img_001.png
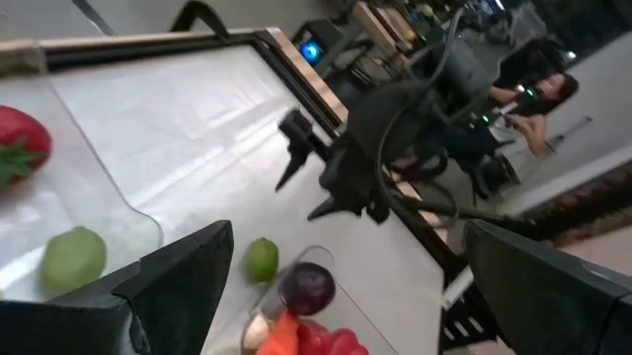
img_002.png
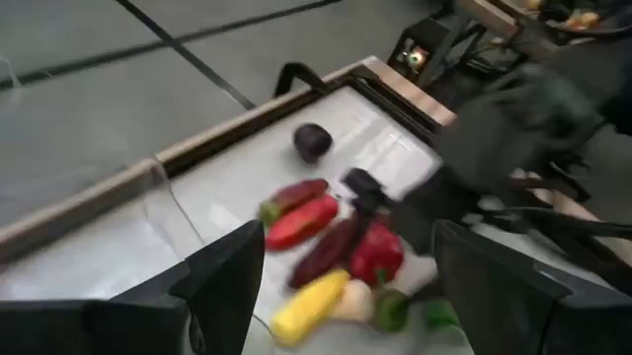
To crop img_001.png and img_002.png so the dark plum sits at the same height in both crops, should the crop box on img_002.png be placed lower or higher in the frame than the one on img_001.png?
higher

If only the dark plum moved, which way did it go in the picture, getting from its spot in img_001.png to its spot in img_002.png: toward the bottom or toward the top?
toward the top

